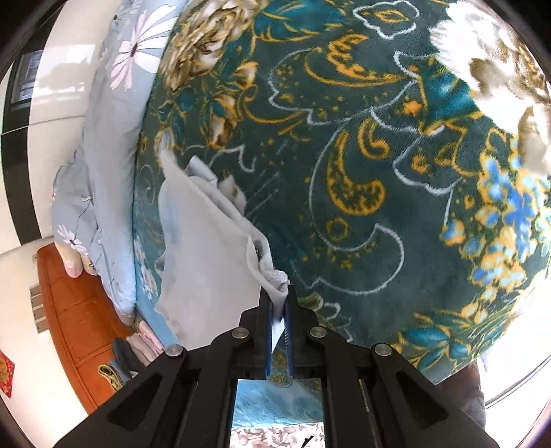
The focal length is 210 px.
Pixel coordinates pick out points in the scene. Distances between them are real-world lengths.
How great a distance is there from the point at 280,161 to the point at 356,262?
0.098 m

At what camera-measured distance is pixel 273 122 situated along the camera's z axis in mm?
155

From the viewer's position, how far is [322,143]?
0.138 meters

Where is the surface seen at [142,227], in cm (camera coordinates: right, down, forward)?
(-29.2, -2.0, 40.0)

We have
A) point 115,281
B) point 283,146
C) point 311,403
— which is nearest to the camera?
point 283,146

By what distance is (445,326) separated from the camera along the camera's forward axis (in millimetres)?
115

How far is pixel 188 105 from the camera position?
8.46 inches

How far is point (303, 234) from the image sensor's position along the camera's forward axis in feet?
0.555

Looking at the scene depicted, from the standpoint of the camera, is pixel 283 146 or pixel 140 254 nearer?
pixel 283 146

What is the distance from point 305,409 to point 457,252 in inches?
10.95

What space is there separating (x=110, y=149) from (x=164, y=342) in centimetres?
60.4

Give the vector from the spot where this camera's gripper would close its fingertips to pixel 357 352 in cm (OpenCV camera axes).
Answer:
(3.0, 0.7, -6.3)

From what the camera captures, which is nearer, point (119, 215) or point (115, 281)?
point (119, 215)

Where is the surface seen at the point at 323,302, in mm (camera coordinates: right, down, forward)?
(42, 58, 176)

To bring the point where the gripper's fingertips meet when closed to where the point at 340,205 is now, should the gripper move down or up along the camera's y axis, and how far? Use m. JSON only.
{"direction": "up", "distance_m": 0.059}

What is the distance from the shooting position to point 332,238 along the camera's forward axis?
0.155m

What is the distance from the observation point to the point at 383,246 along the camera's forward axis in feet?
0.441

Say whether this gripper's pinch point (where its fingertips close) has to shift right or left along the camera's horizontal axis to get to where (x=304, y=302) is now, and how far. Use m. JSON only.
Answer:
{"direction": "right", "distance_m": 0.026}

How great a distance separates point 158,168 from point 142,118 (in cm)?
12.5

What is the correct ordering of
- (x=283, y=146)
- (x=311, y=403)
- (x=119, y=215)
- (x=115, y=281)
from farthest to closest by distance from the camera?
(x=115, y=281)
(x=119, y=215)
(x=311, y=403)
(x=283, y=146)

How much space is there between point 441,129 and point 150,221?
443 millimetres

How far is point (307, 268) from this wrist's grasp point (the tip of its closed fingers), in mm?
54

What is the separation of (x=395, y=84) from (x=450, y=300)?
15.5 cm

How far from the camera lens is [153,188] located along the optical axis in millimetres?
320

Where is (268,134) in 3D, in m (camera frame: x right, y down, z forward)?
(-0.005, -0.084, 0.161)

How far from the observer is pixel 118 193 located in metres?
0.377

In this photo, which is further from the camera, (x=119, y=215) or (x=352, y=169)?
(x=119, y=215)
